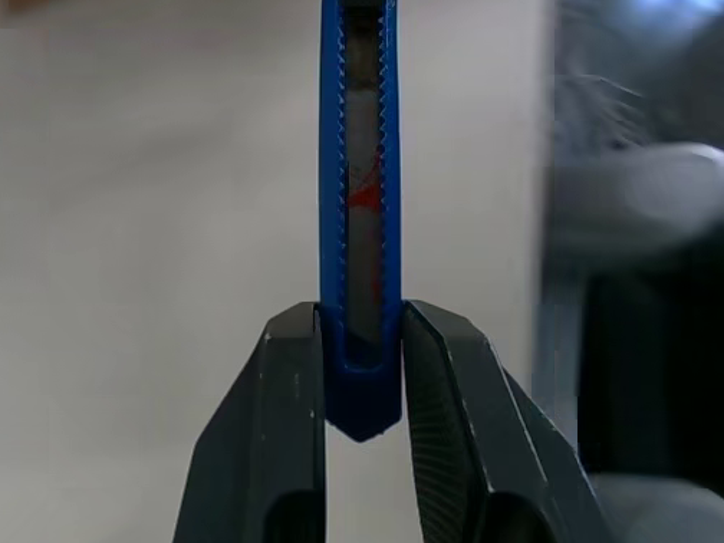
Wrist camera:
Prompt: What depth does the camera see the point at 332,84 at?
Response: 9.9 cm

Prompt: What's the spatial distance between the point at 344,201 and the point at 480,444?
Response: 4.8 cm

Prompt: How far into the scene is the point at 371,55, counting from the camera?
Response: 10.2 cm

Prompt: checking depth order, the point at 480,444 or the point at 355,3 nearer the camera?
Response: the point at 480,444

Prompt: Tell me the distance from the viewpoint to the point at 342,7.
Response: 10.2 cm

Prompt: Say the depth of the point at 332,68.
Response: 10.0 cm

